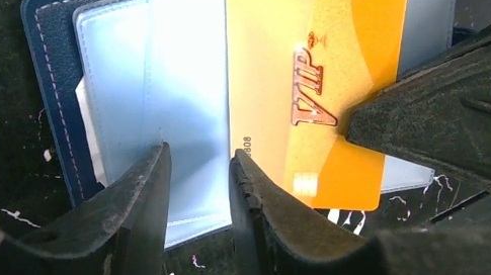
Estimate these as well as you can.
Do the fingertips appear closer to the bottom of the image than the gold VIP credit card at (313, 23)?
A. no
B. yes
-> B
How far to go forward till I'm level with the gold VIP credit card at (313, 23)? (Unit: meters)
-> 0.027 m
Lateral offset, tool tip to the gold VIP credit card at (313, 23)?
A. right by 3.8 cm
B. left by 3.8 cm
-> A
